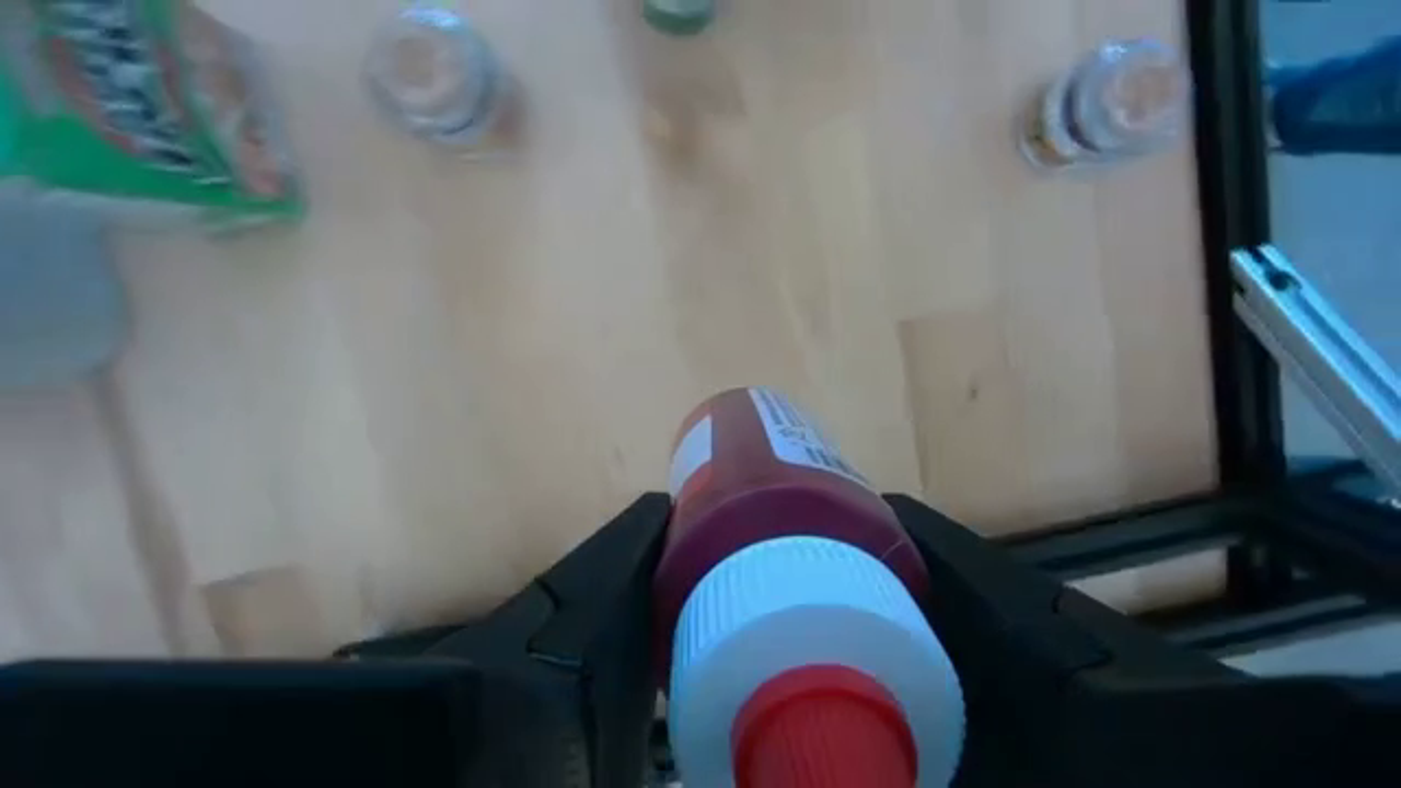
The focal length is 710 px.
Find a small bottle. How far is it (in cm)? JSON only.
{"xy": [1106, 117], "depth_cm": 24.8}
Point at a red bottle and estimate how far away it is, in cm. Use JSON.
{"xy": [767, 484], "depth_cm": 8.0}
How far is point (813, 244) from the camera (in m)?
0.30
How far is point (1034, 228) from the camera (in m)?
0.31
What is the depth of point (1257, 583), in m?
0.32
